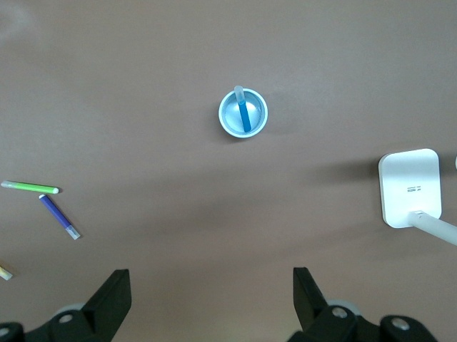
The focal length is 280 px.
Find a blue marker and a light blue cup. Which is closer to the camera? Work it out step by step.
Blue marker: at (46, 201), depth ≈ 64.8 cm
Light blue cup: at (258, 100), depth ≈ 53.1 cm
Depths: 53.1 < 64.8
Answer: light blue cup
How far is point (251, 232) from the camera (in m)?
0.645
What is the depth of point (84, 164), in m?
0.642
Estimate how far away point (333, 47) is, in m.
0.572
